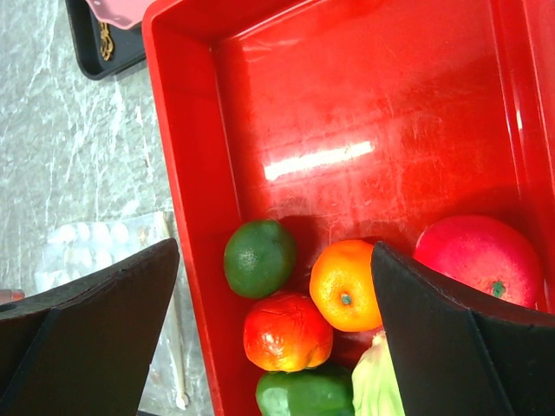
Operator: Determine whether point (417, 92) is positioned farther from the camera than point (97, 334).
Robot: yes
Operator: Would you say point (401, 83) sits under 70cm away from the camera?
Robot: yes
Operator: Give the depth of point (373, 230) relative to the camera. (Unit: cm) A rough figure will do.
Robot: 30cm
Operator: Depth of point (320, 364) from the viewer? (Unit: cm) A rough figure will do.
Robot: 29cm
